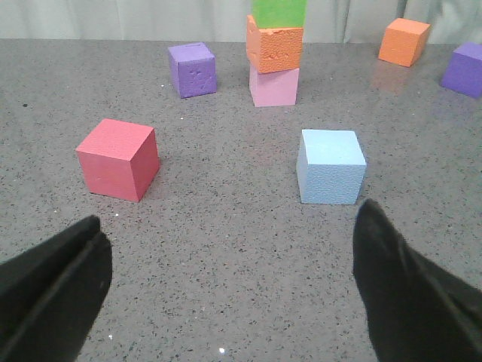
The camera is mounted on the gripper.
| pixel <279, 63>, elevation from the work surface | 2.8in |
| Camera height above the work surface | 11.7in |
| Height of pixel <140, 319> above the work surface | 0.0in |
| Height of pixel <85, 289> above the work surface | 8.6in |
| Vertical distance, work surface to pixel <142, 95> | 0.0in |
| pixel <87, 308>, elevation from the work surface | 8.4in |
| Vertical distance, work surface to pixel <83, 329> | 8.3in |
